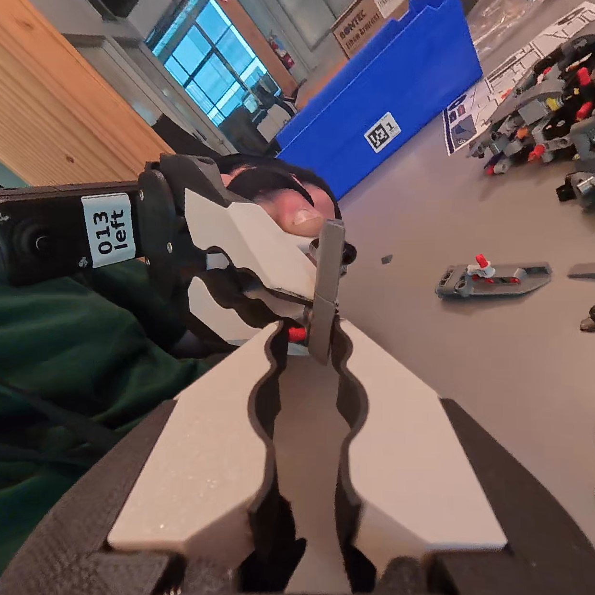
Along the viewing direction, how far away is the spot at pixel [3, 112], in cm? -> Approx. 66.0 cm
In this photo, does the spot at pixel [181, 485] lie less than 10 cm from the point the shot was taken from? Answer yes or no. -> Yes
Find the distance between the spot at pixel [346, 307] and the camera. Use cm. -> Approx. 36.0 cm
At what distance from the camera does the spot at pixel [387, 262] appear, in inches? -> Approx. 14.3 in
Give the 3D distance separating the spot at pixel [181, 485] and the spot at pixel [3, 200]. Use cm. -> Approx. 18.2 cm
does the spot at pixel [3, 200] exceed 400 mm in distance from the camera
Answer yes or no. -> No
